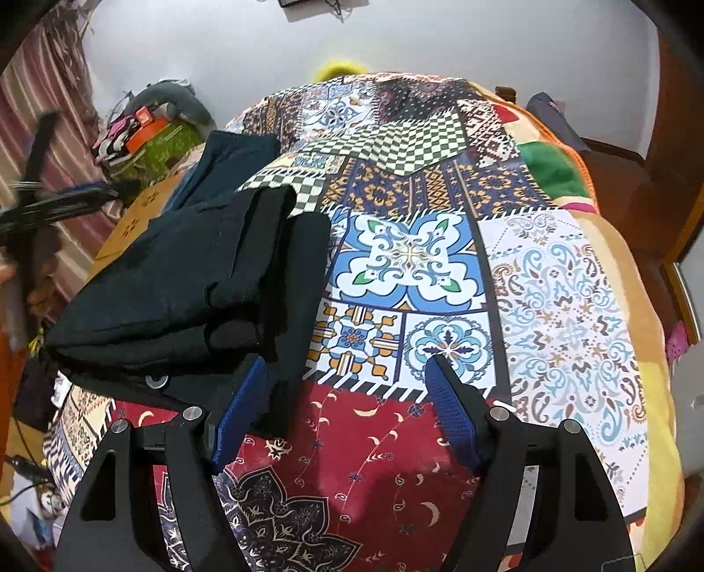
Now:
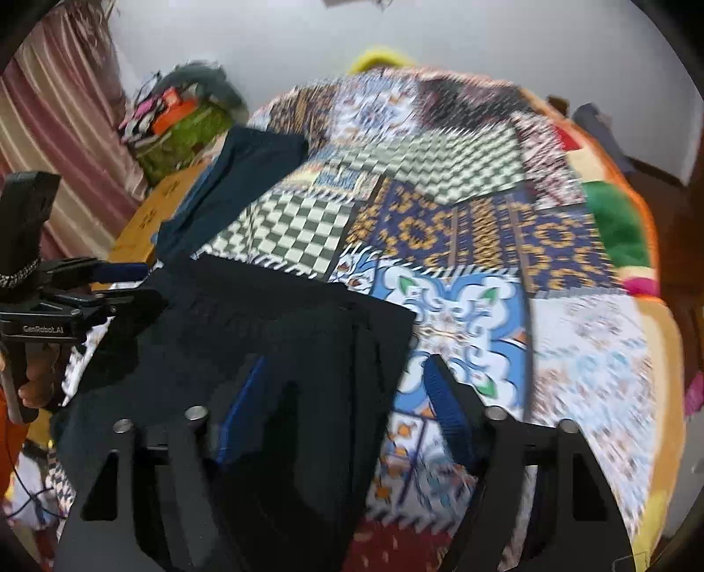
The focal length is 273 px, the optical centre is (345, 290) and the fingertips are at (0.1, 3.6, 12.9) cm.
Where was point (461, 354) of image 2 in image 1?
[425, 266]
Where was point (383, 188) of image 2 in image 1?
[349, 164]
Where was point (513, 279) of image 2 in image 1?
[461, 212]
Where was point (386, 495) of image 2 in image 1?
[382, 372]
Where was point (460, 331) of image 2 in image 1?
[422, 251]
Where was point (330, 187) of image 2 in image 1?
[305, 167]
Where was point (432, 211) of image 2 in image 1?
[391, 180]
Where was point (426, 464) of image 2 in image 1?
[412, 346]
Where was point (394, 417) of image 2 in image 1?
[378, 313]
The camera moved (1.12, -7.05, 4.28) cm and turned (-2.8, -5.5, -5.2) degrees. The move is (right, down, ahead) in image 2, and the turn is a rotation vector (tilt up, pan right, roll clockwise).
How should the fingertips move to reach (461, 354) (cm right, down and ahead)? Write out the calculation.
In image 1: (425, 266)
Lens distortion: small
With the camera's turn undone = (425, 266) rotated by (2.8, 5.5, 5.2) degrees = (457, 260)
Disparity in y = 260 - 354 = -94 px
Pixels from centre = 260 - 290 = -30 px
Depth = (focal length * move down - pixels from centre * move ahead) / disparity = (273 * (-7.05) - (-30) * 4.28) / (-94) = (-1924.65 - (-128.4)) / (-94) = -1796.25 / (-94) = 19.1 cm
Right of the camera ~ 8.8 cm
Down from the camera ~ 4.8 cm
From the fingertips = (right, down, depth) - fingertips = (8.8, 4.8, 19.1) - (0.1, 3.6, 12.9) = (8.7, 1.2, 6.2) cm
Between the fingers? no
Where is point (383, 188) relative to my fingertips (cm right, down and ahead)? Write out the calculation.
In image 1: (349, 164)
Lens distortion: too large to triangulate
Depth ~ 29.3 cm
Right of the camera ~ 4.4 cm
Down from the camera ~ -11.6 cm
From the fingertips = (right, down, depth) - fingertips = (4.4, -11.6, 29.3) - (0.1, 3.6, 12.9) = (4.3, -15.2, 16.4) cm
Between the fingers? no
